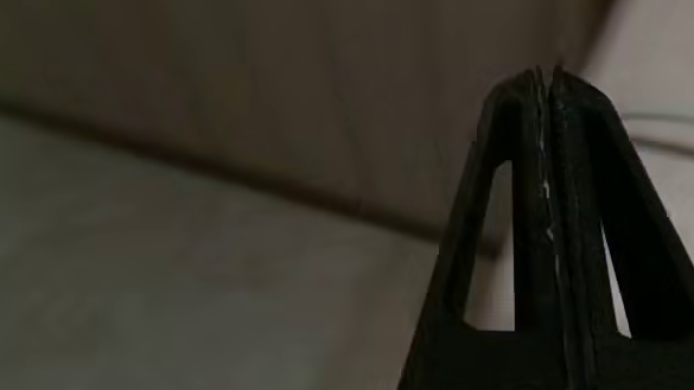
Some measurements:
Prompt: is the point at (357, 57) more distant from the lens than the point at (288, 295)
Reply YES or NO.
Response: NO

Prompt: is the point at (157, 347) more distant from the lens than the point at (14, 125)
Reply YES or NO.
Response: NO

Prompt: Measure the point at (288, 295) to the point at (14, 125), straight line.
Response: ~618 millimeters

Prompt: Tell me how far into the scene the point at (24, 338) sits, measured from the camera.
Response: ~1198 millimeters

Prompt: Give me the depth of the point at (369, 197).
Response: ~1068 millimeters

